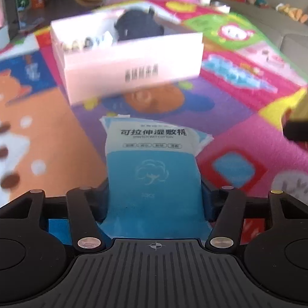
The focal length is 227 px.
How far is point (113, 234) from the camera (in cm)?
9.8
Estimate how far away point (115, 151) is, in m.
0.12
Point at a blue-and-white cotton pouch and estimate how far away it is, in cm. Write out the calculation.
Position in the image: (155, 162)
Opposite edges: (108, 177), (200, 177)
Size in pixels = 200 − 108 = 92 px
True size ≈ 4.8 cm
Distance = focal length × true size ÷ size in pixels = 227 × 4.8 ÷ 92 = 11.8 cm
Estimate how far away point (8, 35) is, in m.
1.80
